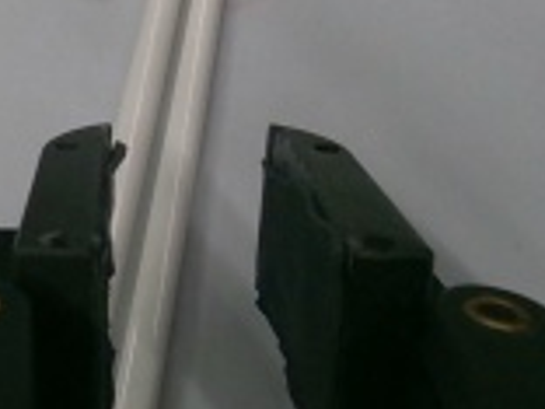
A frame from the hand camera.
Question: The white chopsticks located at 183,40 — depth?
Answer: The white chopsticks located at 183,40 lies at roughly 144 mm from the camera.

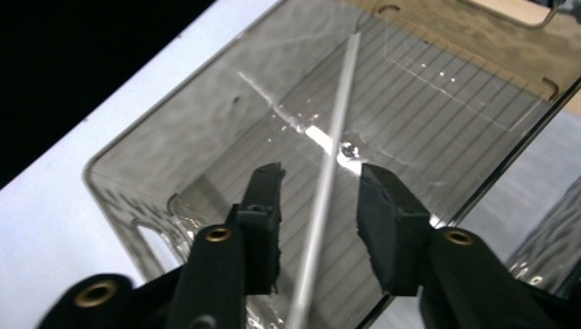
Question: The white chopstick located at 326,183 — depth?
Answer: The white chopstick located at 326,183 lies at roughly 210 mm from the camera.

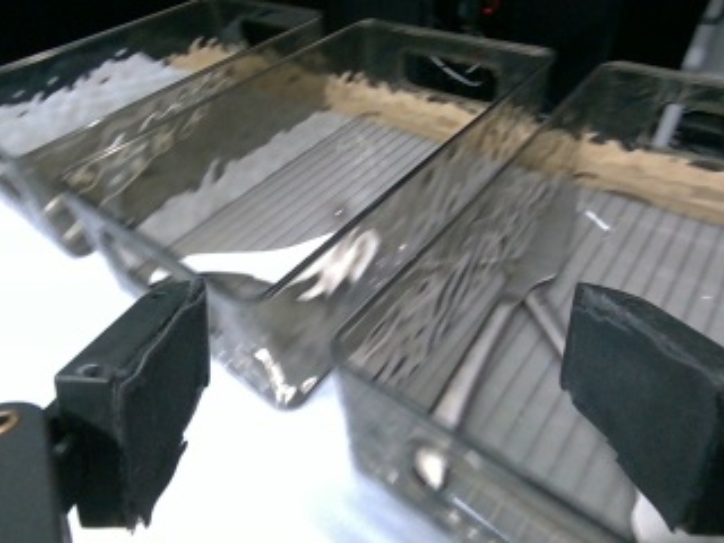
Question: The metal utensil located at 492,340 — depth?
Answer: The metal utensil located at 492,340 lies at roughly 244 mm from the camera.

